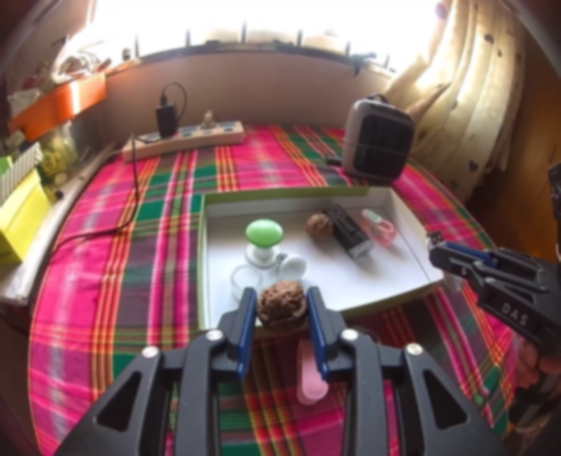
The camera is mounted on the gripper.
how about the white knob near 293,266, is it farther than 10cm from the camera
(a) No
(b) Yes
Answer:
b
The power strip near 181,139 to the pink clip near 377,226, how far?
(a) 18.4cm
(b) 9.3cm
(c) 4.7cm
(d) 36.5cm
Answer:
d
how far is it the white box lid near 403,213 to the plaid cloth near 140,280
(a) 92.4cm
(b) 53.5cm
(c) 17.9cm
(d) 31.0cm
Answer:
d
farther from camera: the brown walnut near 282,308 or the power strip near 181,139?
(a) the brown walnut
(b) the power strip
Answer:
b
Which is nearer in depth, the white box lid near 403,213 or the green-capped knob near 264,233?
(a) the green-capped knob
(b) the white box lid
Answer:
a
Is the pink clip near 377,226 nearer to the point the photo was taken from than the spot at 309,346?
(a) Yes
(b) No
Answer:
b
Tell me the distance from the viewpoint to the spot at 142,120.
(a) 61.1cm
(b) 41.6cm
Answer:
b
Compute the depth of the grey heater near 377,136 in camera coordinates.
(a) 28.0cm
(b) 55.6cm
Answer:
a
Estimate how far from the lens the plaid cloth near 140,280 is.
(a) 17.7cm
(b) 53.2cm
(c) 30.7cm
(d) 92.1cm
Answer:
a
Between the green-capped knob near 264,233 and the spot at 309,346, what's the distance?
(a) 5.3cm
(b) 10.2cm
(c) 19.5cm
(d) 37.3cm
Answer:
b
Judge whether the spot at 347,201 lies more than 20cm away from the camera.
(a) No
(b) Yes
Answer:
b
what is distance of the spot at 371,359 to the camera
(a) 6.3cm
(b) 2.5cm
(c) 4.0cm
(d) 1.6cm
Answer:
a
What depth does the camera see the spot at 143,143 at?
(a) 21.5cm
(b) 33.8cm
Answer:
b
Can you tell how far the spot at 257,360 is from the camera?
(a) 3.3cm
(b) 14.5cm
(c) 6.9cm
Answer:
b
